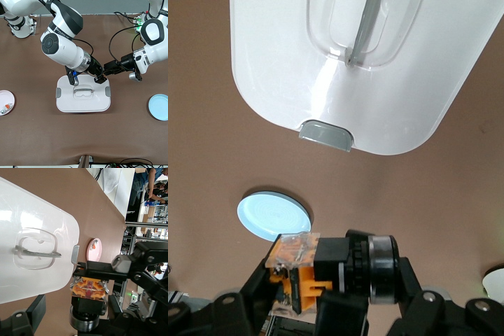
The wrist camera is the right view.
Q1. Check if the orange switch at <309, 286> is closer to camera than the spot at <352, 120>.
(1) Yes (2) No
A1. 1

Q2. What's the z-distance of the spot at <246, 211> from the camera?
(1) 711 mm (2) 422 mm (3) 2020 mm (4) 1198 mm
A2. 1

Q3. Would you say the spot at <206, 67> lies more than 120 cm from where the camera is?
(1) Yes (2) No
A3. 2

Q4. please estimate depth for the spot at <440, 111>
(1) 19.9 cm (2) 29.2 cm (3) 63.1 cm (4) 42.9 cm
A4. 2

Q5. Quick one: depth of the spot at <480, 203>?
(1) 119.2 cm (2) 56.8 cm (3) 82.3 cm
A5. 2

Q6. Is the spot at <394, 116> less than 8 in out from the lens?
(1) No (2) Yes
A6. 1

